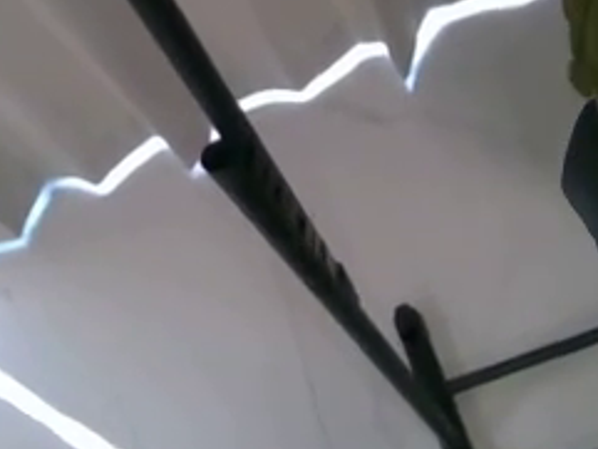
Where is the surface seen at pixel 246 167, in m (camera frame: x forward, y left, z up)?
(0.517, 0.034, 0.037)

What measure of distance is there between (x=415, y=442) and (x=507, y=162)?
0.443m

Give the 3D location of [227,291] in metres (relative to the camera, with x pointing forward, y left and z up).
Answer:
(1.338, 0.120, -0.107)

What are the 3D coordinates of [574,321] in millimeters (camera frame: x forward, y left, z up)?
(1149, -362, -125)

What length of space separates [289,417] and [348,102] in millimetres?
550

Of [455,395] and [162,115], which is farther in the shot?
[162,115]

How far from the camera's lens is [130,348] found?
1346 mm

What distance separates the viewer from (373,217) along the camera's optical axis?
4.324ft

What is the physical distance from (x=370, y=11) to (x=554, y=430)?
2.257ft

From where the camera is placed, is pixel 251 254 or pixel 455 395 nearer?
pixel 455 395

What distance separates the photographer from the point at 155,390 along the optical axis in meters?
1.302

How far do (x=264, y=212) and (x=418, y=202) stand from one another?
77.7 centimetres

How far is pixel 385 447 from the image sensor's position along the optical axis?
1.151m

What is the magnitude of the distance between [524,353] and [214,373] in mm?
455

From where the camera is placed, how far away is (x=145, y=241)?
4.697ft

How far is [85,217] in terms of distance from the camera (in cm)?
150.2

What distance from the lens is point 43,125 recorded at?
1389 millimetres

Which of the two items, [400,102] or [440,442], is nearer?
[440,442]

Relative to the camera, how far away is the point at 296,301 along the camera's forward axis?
4.241 feet

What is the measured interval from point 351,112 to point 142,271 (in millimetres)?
456

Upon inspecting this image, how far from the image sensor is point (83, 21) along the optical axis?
1.199m
